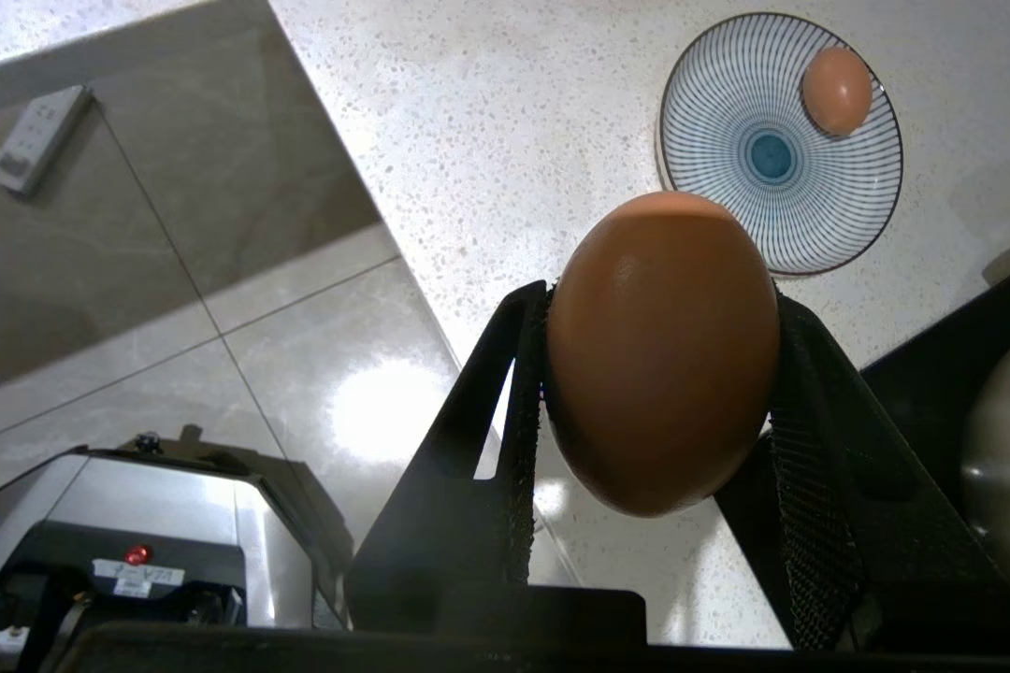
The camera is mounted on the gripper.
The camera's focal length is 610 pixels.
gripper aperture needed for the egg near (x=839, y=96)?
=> 0.044 m
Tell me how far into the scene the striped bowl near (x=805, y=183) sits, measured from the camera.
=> 0.413 m
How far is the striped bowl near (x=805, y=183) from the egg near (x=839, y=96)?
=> 0.059 m
